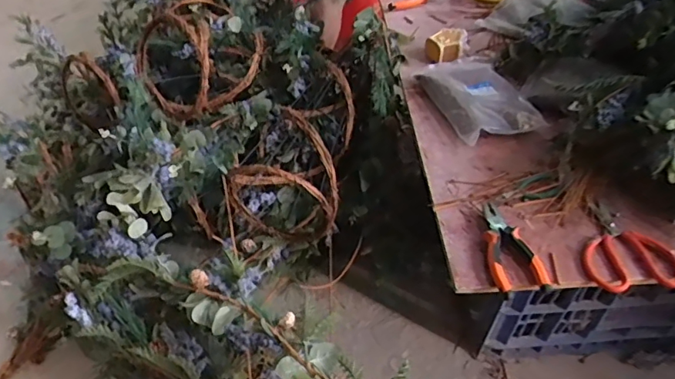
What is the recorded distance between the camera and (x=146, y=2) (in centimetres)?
124.1

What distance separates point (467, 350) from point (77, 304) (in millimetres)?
788

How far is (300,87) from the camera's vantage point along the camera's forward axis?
112.0 cm

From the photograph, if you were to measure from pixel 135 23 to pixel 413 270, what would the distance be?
92.4 cm

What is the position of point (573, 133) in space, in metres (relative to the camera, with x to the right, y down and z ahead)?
(0.372, -0.088, 0.802)

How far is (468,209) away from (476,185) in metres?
0.06

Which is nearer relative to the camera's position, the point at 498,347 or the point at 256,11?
the point at 498,347

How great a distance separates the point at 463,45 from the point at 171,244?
821mm

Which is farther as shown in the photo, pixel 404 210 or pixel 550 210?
pixel 404 210

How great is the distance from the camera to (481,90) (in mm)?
901

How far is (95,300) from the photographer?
869mm

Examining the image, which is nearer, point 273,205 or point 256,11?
point 273,205

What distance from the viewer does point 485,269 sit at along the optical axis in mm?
695

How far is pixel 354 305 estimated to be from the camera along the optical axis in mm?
1151

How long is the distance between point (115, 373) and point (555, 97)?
92.4cm

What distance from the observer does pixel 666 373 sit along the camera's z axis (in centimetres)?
104.8

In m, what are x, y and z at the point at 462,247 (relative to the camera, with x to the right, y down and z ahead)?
(0.178, 0.083, 0.723)

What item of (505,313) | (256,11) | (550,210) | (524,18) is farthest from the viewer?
(256,11)

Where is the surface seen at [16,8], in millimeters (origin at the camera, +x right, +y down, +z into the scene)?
(-1275, -718, 2021)

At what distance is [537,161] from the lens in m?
0.83

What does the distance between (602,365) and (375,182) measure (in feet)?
2.02

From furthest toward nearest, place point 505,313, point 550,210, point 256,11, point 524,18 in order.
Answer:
point 256,11 → point 524,18 → point 505,313 → point 550,210

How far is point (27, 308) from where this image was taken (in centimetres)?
105.5
